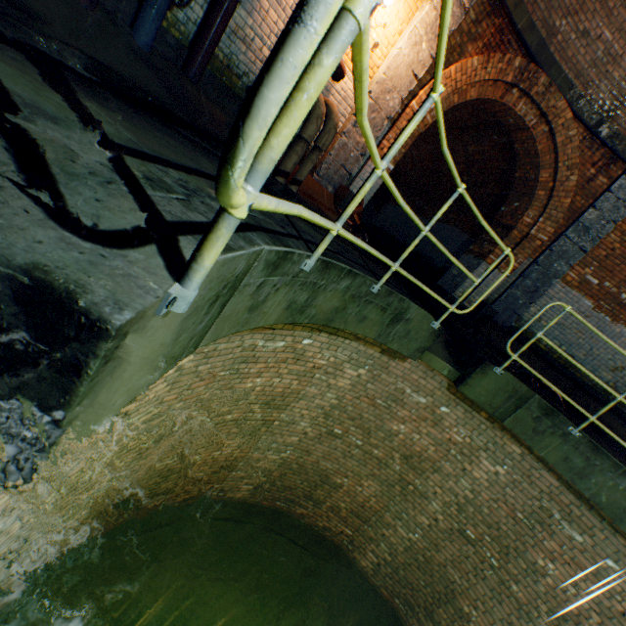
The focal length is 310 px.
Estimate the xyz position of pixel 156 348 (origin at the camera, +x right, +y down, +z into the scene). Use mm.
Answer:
(-528, 120, 1053)

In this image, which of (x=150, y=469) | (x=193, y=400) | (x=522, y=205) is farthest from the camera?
(x=522, y=205)

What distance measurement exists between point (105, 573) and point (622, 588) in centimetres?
815

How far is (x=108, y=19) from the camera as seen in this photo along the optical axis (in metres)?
2.97

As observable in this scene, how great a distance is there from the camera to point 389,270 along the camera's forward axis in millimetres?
3348

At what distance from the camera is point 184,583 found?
7.20m

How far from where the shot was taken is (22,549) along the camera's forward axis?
2691 millimetres

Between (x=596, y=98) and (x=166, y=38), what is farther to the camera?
(x=596, y=98)

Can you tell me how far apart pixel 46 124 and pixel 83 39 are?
2312 mm

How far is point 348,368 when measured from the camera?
4859mm

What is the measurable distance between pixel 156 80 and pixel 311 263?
9.36 ft

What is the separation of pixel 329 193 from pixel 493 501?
6.37 meters

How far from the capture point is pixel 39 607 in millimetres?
4492

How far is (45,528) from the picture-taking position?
2.78m

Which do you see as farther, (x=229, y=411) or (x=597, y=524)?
(x=597, y=524)

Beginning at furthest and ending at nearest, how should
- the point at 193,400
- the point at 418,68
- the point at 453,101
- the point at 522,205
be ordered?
the point at 522,205, the point at 453,101, the point at 418,68, the point at 193,400

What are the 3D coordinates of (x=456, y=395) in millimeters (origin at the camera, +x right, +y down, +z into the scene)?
(2470, 1424, 5395)

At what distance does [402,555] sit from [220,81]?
28.5 ft

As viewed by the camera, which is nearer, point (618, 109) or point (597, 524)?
point (597, 524)

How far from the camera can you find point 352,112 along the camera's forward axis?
5.56 m

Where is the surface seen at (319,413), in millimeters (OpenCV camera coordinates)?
(107, 1694, 5289)

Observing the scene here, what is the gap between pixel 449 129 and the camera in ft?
35.7

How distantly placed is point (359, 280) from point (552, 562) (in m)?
5.81
